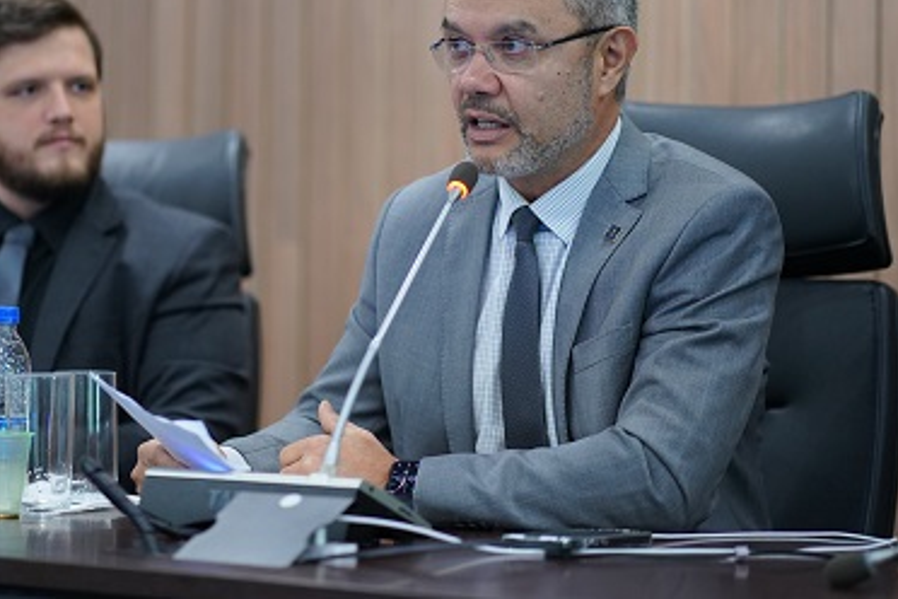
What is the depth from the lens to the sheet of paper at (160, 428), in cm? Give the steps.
Edge pixels: (90, 374), (235, 470)
Real size across the line of sight ≈ 21.1 cm
Size in the image = √((235 − 90)² + (470 − 374)²) = 174 px
Focal length ≈ 1850 px
Distance = focal length × real size / size in the image = 1850 × 21.1 / 174 = 224.3 cm
